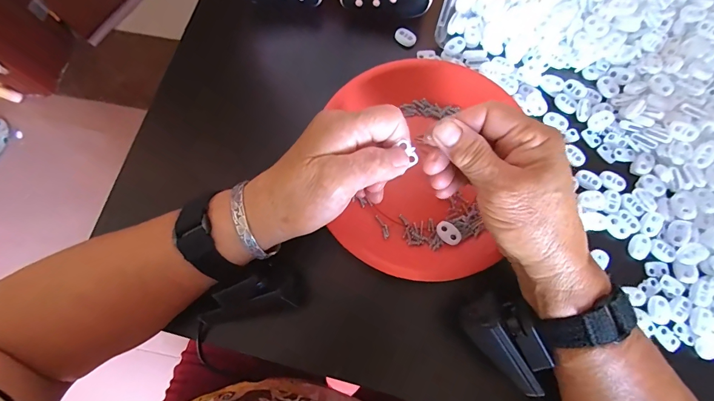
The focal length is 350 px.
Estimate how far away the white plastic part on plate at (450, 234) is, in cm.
30.2
